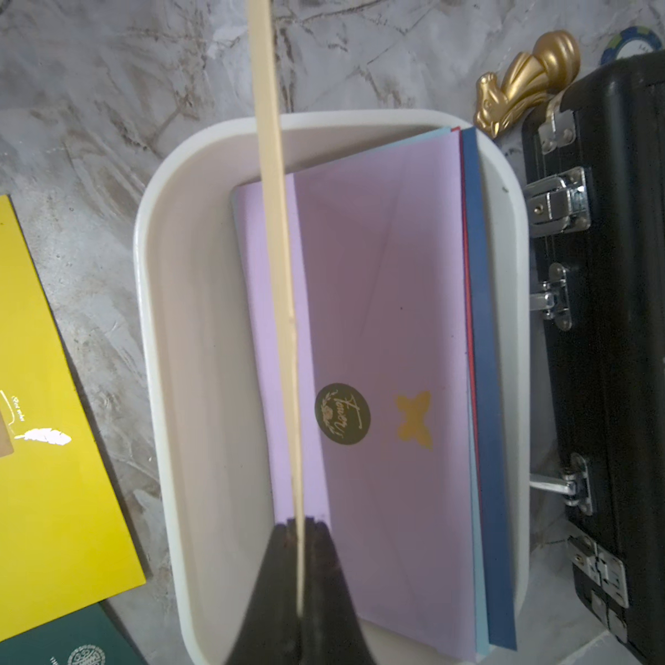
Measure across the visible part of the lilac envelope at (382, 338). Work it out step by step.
True size ≈ 21.1 cm
Edges: (372, 150), (400, 633)
Size in pixels = √((400 - 372)² + (633 - 150)²) = 484 px
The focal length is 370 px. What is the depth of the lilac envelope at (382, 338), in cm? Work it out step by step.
Distance from the camera = focal length · true size / size in pixels = 370 · 21.1 / 484 = 16.1 cm
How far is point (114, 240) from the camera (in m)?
0.204
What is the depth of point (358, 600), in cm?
19.3
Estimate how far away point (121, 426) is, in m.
0.217
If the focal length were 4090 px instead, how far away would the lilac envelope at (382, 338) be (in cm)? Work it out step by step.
Distance from the camera = focal length · true size / size in pixels = 4090 · 21.1 / 484 = 178.3 cm
